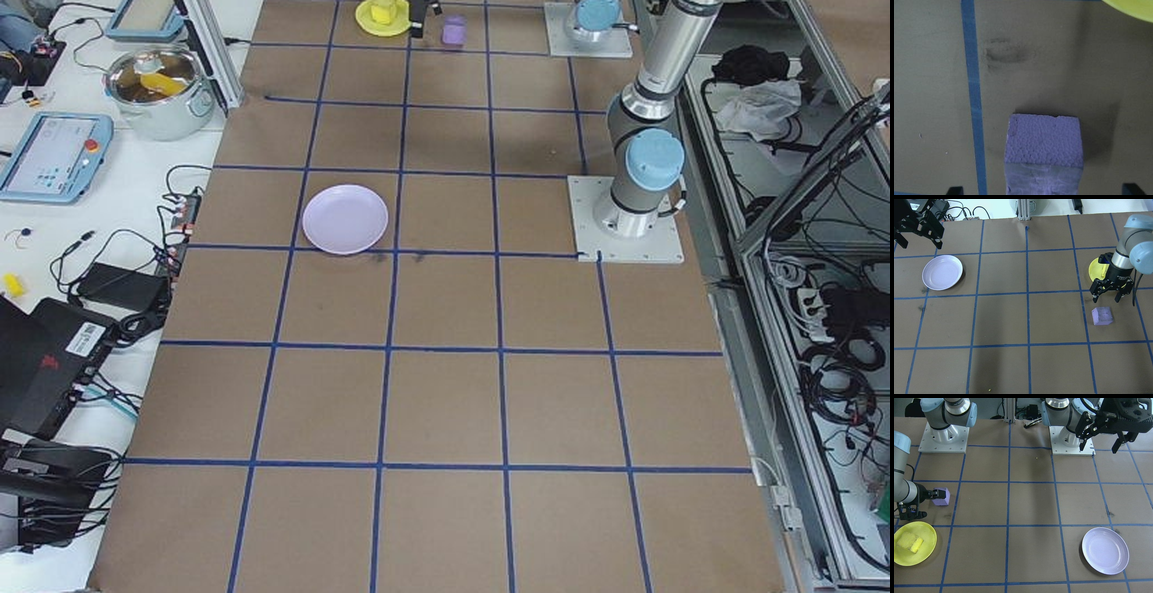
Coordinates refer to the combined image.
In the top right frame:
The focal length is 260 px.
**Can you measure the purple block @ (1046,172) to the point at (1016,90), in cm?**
roughly 7.2 cm

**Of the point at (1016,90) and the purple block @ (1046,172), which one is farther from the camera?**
the point at (1016,90)

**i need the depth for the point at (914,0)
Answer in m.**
roughly 0.187 m

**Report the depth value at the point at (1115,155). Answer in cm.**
roughly 24.3 cm

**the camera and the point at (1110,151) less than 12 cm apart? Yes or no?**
no

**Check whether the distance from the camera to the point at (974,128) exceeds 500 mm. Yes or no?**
no

